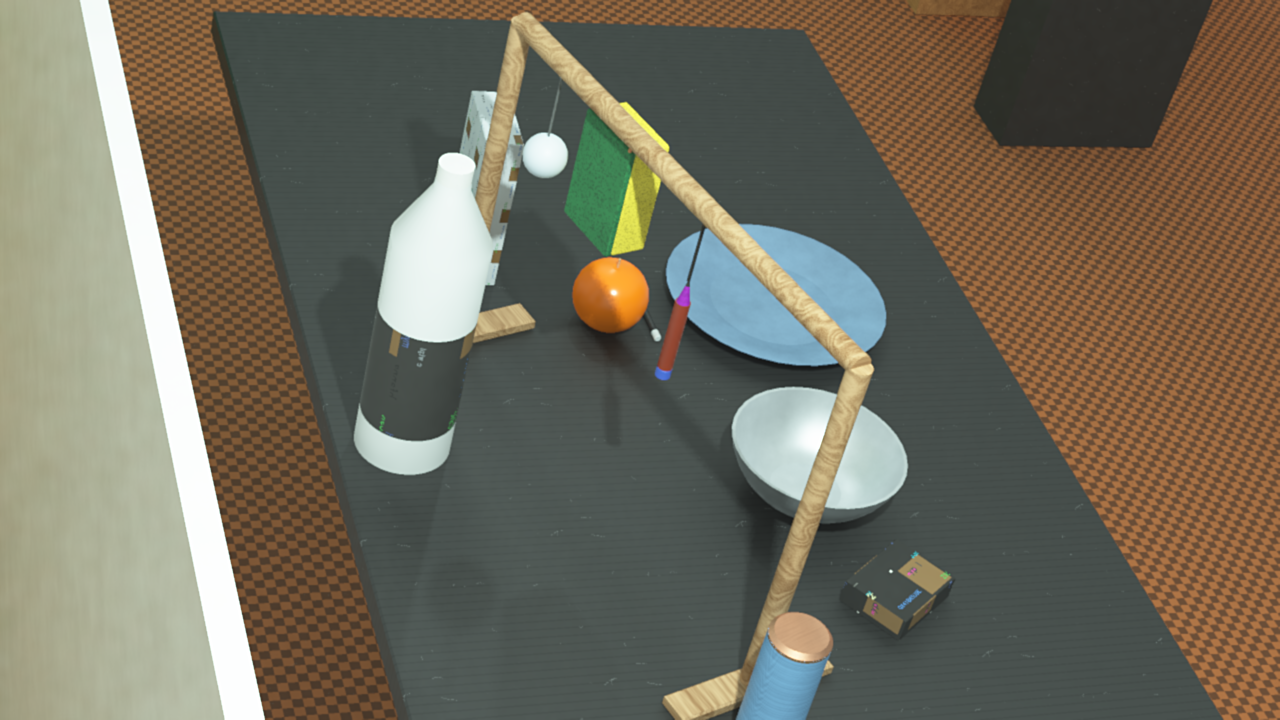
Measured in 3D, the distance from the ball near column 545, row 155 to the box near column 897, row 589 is 0.50 m.
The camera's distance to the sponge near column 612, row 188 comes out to 1.97 m.
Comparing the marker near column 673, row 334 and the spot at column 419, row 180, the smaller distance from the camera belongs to the marker near column 673, row 334.
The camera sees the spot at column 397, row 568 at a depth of 1.99 m.
